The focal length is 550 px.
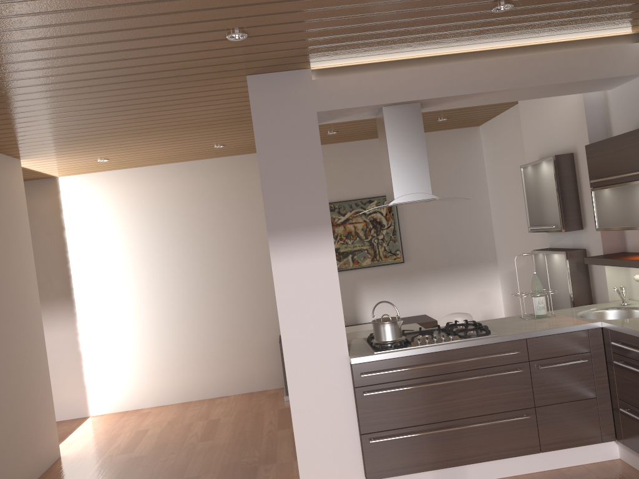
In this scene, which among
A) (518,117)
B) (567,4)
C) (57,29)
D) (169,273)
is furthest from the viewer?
(169,273)

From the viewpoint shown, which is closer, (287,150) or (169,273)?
(287,150)

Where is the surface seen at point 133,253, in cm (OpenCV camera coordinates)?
(-209, 16, 623)

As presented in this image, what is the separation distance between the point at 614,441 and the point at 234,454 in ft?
9.10

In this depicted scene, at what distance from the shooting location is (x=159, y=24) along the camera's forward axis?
8.11 feet

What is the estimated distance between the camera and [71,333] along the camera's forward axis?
6.18m

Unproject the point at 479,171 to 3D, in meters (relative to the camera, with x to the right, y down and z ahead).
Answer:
(1.88, -0.79, 6.49)

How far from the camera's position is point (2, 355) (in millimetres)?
4231

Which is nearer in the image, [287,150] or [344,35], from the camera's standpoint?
[344,35]

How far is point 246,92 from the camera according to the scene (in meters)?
3.77

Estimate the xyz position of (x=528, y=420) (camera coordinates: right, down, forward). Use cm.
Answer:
(130, 112, 343)

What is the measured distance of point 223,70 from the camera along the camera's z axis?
323cm

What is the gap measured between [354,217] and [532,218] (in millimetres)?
2160

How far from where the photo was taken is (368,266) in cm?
639

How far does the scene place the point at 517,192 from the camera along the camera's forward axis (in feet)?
18.8

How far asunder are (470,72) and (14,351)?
13.2 feet

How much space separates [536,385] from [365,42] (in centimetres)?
231

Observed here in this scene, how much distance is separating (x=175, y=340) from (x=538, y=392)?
13.5 feet

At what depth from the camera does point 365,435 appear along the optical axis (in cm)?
336

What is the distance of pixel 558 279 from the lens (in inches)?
175

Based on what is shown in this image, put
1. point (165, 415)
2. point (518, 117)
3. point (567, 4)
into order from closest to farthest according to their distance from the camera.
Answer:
point (567, 4), point (518, 117), point (165, 415)

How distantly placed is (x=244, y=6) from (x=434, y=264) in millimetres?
4566

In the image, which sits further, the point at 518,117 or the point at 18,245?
the point at 518,117
